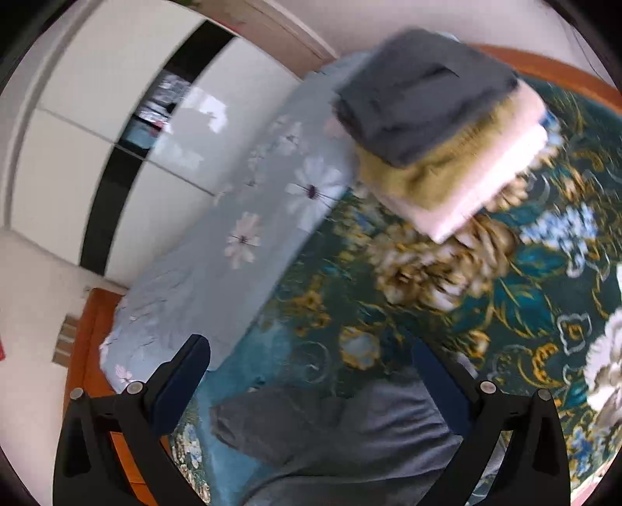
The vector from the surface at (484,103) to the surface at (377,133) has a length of 14.0 cm.
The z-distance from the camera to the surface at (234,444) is 44.6 cm.
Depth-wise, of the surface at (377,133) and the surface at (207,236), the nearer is the surface at (377,133).
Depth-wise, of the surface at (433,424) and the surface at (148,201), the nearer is the surface at (433,424).
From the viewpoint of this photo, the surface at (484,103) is 16.2 cm away.
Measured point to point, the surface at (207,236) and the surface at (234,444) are 72.0 cm apart.
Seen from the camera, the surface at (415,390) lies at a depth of 22.6 cm.
